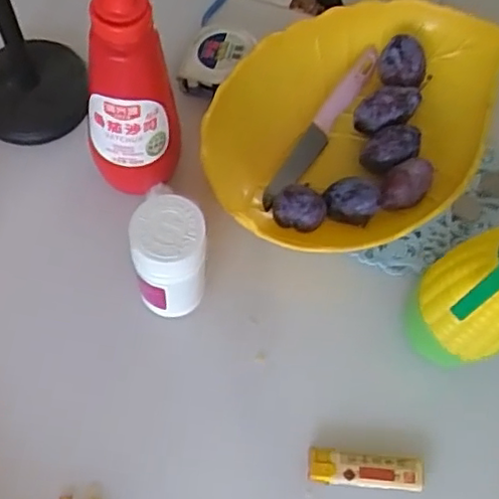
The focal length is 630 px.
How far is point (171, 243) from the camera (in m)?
0.447
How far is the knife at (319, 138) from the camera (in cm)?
56.5
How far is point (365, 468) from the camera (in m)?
0.452
